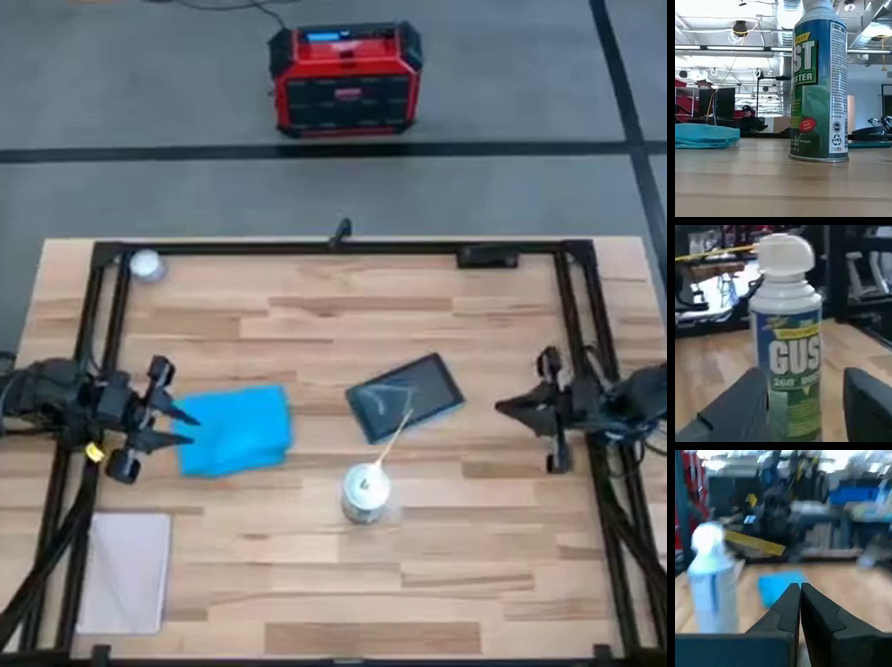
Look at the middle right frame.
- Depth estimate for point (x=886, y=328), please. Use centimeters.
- around 81.7 cm
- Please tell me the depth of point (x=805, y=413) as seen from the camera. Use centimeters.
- around 35.6 cm
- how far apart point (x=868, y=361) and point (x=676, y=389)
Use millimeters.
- around 284 mm
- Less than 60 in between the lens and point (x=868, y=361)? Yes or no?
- yes
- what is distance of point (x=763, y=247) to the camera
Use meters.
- around 0.326 m
